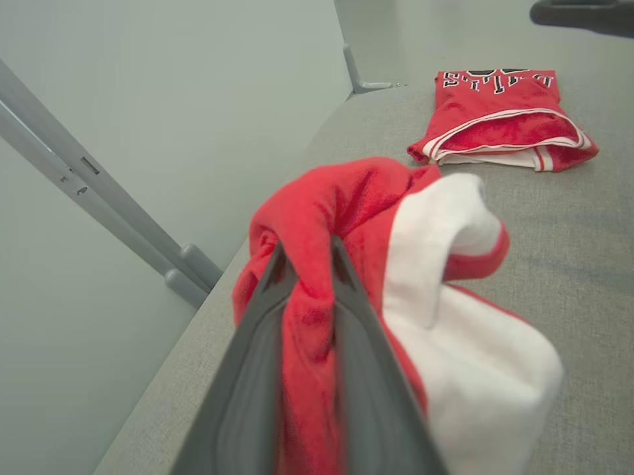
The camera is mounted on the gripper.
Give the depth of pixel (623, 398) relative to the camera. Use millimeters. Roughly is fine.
221mm
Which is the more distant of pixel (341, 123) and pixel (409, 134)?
Pixel (341, 123)
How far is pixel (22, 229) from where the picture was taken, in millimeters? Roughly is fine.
435mm
